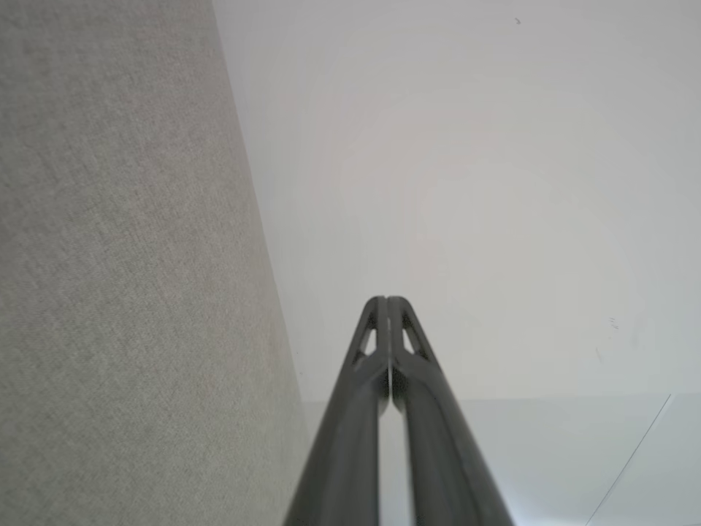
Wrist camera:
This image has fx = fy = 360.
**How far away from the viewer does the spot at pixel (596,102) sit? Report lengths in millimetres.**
About 429 mm from the camera.

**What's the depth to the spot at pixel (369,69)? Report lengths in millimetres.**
Around 468 mm.

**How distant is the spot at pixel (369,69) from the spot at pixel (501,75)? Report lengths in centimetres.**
About 17.5 cm.

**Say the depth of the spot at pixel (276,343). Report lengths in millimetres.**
I'd say 450 mm.

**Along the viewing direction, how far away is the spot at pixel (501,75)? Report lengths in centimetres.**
It's 44.4 cm away.

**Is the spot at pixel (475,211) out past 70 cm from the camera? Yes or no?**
No

